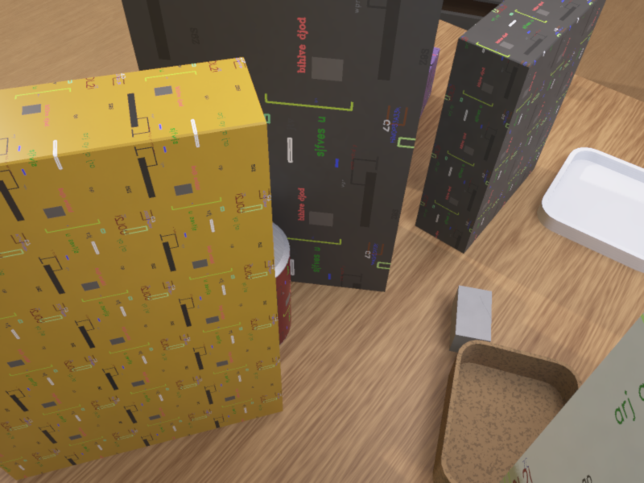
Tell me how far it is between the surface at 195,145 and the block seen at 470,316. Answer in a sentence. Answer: I get 33.5cm.
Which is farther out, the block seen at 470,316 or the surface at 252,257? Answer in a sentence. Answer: The block seen at 470,316, it's more distant.
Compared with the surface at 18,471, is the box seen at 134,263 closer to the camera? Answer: yes
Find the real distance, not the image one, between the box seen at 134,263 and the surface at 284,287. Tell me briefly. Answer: Just about 17.9cm.
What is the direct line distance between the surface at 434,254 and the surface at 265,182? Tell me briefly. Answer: ~34.4cm
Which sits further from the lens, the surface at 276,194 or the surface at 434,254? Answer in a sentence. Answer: The more distant is the surface at 434,254.
